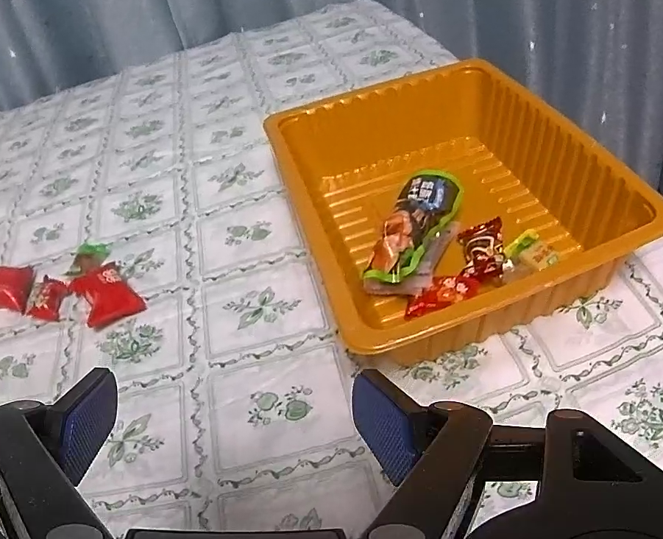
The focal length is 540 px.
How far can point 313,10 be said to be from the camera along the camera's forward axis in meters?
0.88

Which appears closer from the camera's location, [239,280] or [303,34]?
[239,280]

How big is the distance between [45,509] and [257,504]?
0.24m

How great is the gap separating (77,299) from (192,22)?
0.61 metres

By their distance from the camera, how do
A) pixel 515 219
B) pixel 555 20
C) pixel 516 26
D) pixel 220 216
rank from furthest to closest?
pixel 555 20 → pixel 516 26 → pixel 220 216 → pixel 515 219

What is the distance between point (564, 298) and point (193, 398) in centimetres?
24.0

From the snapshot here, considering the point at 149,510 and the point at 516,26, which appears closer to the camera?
the point at 149,510

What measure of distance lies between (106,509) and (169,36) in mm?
781

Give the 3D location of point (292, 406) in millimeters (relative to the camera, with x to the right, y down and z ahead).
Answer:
(-22, 81, 320)

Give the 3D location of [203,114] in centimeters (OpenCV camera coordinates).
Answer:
(-14.9, -18.5, 62.6)

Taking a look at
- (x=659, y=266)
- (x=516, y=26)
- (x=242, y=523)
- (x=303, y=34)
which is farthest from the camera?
(x=516, y=26)

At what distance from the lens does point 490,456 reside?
3.50 inches

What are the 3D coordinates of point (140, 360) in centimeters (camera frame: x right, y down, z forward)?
(-13.2, 6.5, 36.6)

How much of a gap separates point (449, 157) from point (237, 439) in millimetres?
306

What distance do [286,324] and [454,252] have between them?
132 millimetres

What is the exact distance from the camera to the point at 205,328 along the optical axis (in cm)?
37.9

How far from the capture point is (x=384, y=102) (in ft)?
1.54

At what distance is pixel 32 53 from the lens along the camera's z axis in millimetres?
822

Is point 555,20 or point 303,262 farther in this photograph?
point 555,20

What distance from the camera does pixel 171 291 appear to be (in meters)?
0.41

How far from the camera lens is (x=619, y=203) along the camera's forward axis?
324 millimetres

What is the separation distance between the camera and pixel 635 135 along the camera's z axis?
1250mm

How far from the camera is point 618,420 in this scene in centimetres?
27.1
